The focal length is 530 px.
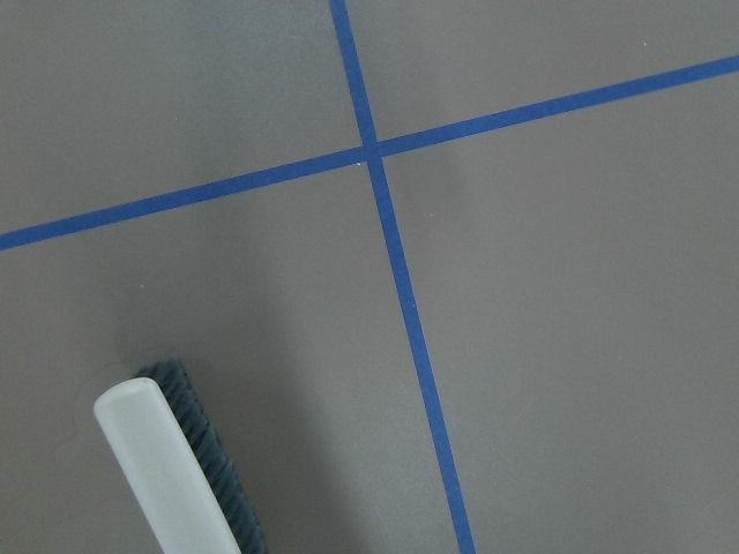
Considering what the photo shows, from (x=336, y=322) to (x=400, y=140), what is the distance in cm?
12.3

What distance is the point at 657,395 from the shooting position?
0.350 metres

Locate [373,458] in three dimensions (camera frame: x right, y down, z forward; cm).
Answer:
(0.2, 12.0, 34.8)

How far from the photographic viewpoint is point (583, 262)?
34.5cm

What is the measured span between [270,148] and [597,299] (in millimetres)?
231

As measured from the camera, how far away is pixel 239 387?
344 millimetres

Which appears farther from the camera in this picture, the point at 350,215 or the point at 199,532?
the point at 350,215

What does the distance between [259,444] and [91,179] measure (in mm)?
199

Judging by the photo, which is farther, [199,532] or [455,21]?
[455,21]

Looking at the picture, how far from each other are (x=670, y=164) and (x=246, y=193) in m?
0.272

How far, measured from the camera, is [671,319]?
0.348 meters

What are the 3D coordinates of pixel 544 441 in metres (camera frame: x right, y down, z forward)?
(0.114, 0.109, 0.350)

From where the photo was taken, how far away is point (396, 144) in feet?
1.110

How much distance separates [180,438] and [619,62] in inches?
13.72

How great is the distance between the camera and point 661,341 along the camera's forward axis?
0.349 m

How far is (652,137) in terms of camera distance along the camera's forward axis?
1.123 feet

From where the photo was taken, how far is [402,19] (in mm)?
335

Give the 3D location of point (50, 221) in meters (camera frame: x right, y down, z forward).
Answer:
(-0.202, -0.034, 0.335)

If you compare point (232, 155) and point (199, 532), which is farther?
point (232, 155)

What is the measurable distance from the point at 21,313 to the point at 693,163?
17.33 inches

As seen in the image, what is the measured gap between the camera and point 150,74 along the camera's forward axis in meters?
0.332
